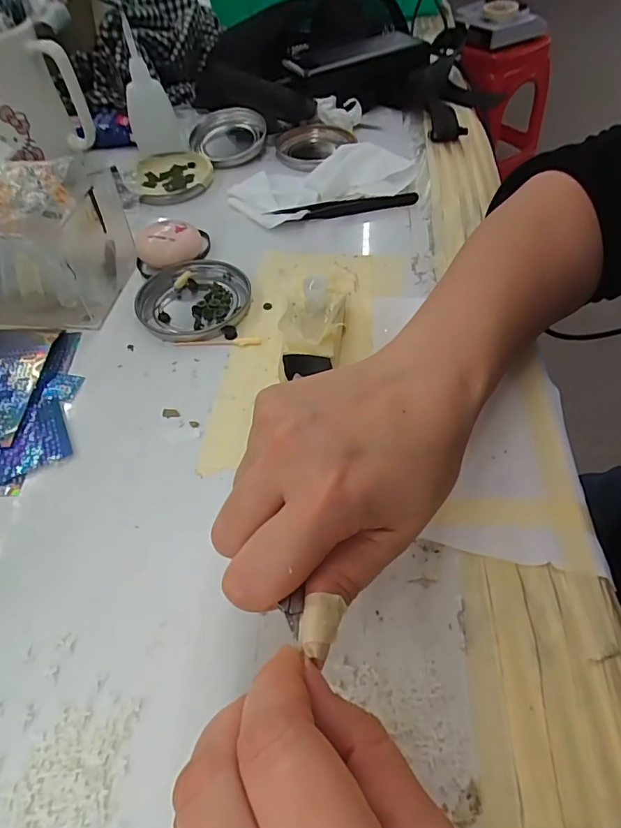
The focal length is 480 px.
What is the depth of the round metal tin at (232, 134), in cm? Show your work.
Opposite edges: (189, 138), (266, 138)
Actual span ≈ 7.7 cm
Apparent span = 266 - 189 = 77 px
Distance from the camera = focal length × actual span / apparent span = 480 × 7.7 / 77 = 48.0 cm
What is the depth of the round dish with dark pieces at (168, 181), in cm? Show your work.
Opposite edges: (124, 183), (213, 171)
Actual span ≈ 8.4 cm
Apparent span = √((213 - 124)² + (183 - 171)²) = 90 px
Distance from the camera = focal length × actual span / apparent span = 480 × 8.4 / 90 = 44.8 cm
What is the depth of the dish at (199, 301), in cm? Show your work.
Opposite edges: (134, 301), (250, 301)
Actual span ≈ 8.3 cm
Apparent span = 250 - 134 = 116 px
Distance from the camera = focal length × actual span / apparent span = 480 × 8.3 / 116 = 34.3 cm
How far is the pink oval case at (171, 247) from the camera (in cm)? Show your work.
Opposite edges: (135, 244), (207, 244)
Actual span ≈ 5.4 cm
Apparent span = 207 - 135 = 72 px
Distance from the camera = focal length × actual span / apparent span = 480 × 5.4 / 72 = 36.0 cm
